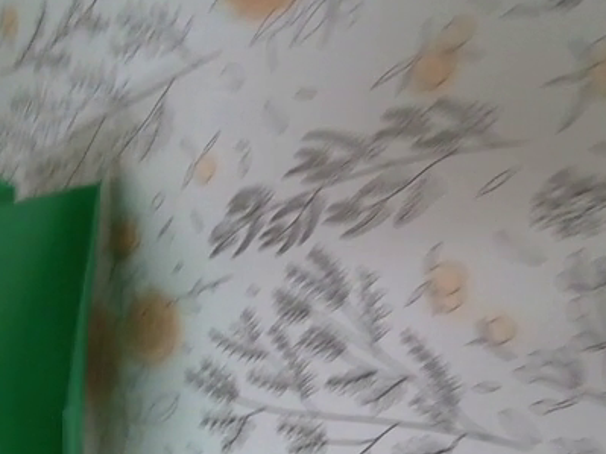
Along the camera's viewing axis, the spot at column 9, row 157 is 29 cm out.
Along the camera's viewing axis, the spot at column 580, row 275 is 15 cm out.
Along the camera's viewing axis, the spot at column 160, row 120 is 23 cm out.
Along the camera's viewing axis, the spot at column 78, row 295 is 22 cm out.
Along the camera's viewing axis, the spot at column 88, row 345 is 25 cm out.
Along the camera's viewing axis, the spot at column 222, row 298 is 21 cm out.
